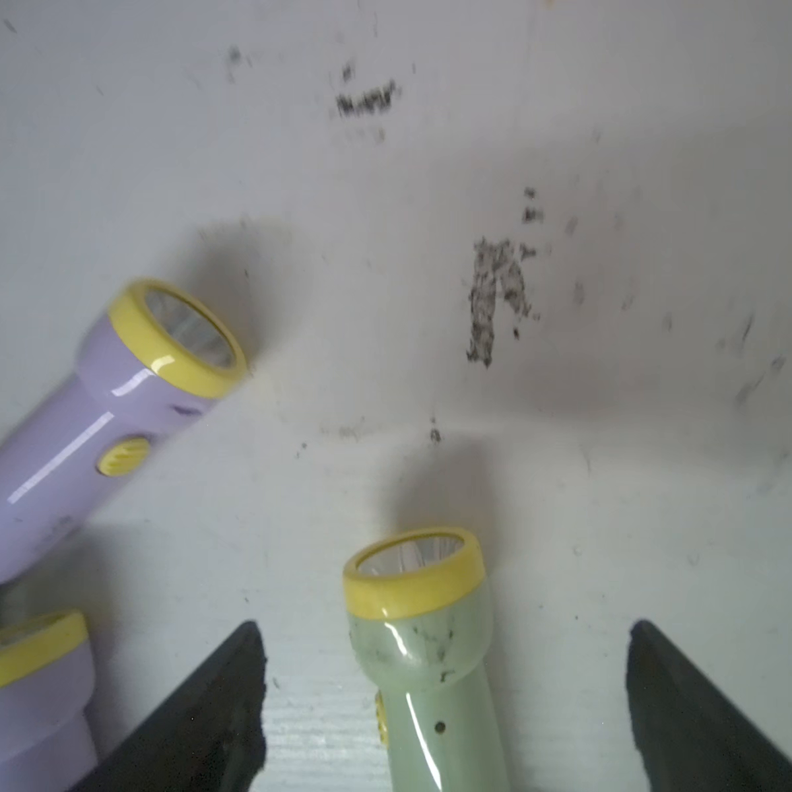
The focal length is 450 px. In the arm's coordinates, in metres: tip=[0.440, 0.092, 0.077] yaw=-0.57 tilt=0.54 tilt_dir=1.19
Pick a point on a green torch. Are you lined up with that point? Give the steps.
Green torch: at (428, 664)
Spot straight below the gripper: (463, 579)
Offset right in the picture ≈ -0.010 m
Offset up in the picture ≈ -0.022 m
Picture right, in the arm's axes = (cos(yaw), sin(yaw)) = (cos(-0.57), sin(-0.57)) = (0.842, -0.540)
Picture up, in the arm's axes = (-sin(yaw), cos(yaw)) = (0.540, 0.842)
Move = offset right × picture right + offset up × picture up = -0.010 × (0.842, -0.540) + (-0.022) × (0.540, 0.842) = (-0.020, -0.013) m
New position = tip + move = (0.440, 0.092) + (-0.020, -0.013) = (0.420, 0.079) m
Length of the move = √((-0.020)² + (-0.013)²) = 0.024 m
Lined up (within 0.02 m)? 0.024 ≥ 0.02, so no
